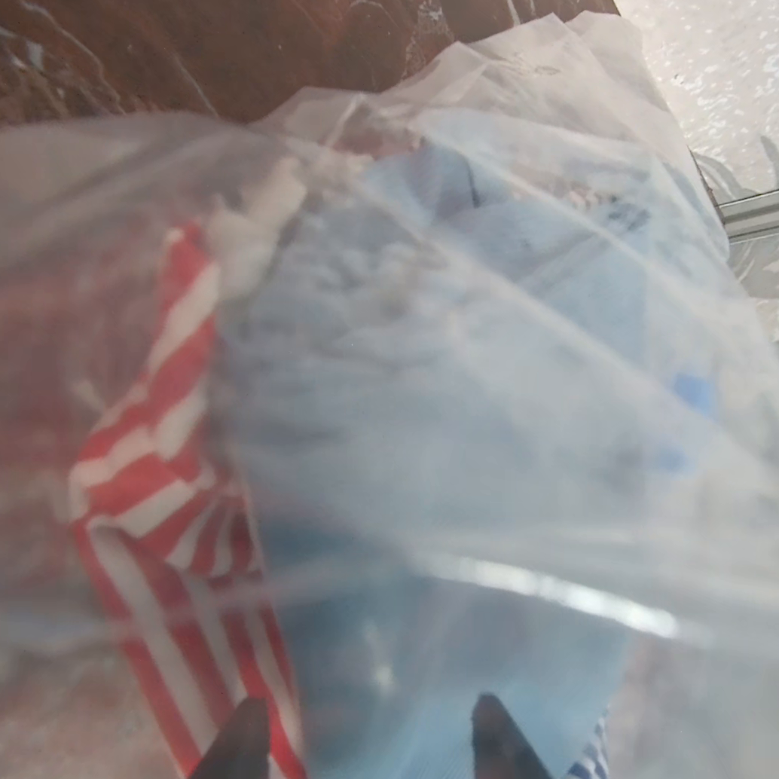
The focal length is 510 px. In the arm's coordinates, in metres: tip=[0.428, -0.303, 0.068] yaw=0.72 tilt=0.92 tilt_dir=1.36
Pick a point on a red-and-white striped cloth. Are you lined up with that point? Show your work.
Red-and-white striped cloth: pixel (161, 515)
Spot straight below the gripper: (237, 657)
Gap right in the picture: about -0.018 m
Gap up in the picture: about 0.034 m
Picture right, in the arm's axes = (cos(yaw), sin(yaw)) = (cos(0.72), sin(0.72)) = (0.752, 0.659)
Picture up, in the arm's axes = (-sin(yaw), cos(yaw)) = (-0.659, 0.752)
Move = gap right * picture right + gap up * picture up = -0.018 * (0.752, 0.659) + 0.034 * (-0.659, 0.752) = (-0.036, 0.014) m
Target = tip + move = (0.428, -0.303) + (-0.036, 0.014) = (0.392, -0.289) m
Length of the move = sqrt((-0.036)^2 + 0.014^2) = 0.039 m
Lined up (within 0.02 m)? 0.039 >= 0.02, so no
